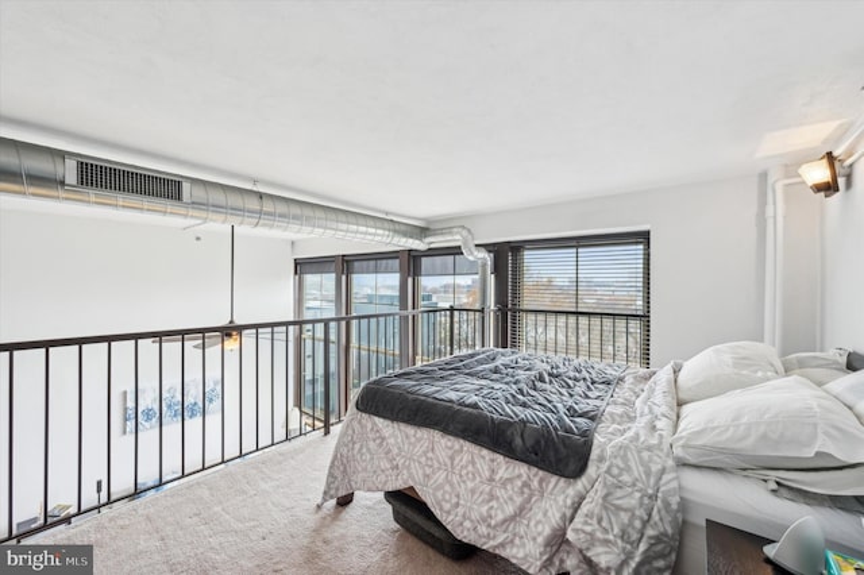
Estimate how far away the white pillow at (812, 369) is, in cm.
181.5
